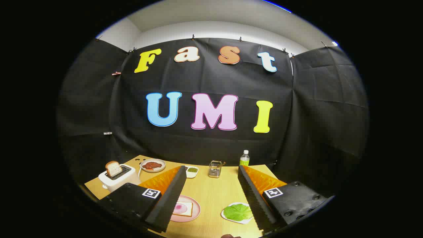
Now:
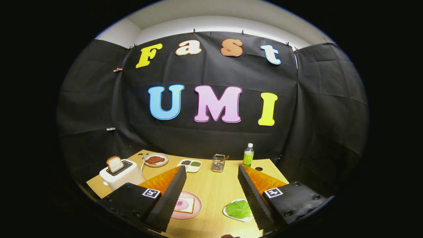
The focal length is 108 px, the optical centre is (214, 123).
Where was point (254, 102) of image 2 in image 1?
[249, 110]
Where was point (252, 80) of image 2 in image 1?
[249, 88]
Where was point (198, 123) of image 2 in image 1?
[195, 131]
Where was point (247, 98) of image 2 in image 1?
[243, 106]
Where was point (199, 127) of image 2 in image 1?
[196, 134]
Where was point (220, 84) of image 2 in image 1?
[217, 92]
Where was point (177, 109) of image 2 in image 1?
[174, 116]
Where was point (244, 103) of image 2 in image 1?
[240, 111]
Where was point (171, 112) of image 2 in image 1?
[168, 119]
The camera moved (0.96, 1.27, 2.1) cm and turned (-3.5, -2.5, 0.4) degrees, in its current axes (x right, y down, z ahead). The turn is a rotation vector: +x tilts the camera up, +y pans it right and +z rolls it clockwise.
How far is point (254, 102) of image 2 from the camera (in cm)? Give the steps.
Same point in image 1: (249, 110)
Lens distortion: small
Without the rotation = (249, 110) rotated by (3.5, 2.5, -0.4) degrees = (255, 103)
Parallax in x = 255 - 254 = 1 px, too small to triangulate
Depth: about 80.9 cm
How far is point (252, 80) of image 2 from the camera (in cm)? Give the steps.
Same point in image 1: (249, 88)
Lens distortion: too large to triangulate
Depth: about 77.4 cm
